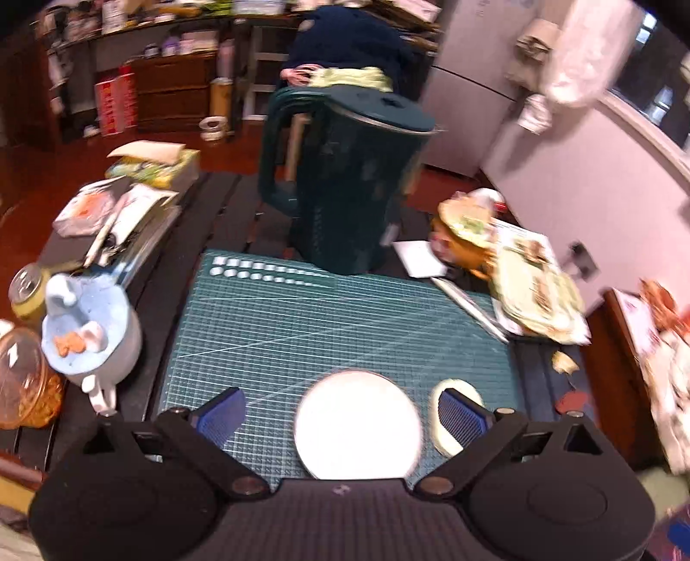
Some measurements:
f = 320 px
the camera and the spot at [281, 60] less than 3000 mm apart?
yes

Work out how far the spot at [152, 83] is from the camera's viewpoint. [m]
approx. 1.260 m

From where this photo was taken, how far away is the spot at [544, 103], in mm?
approx. 1020 mm

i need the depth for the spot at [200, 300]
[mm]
approx. 380 mm

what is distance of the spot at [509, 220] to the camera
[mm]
approx. 1561 mm

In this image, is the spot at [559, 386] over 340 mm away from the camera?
yes

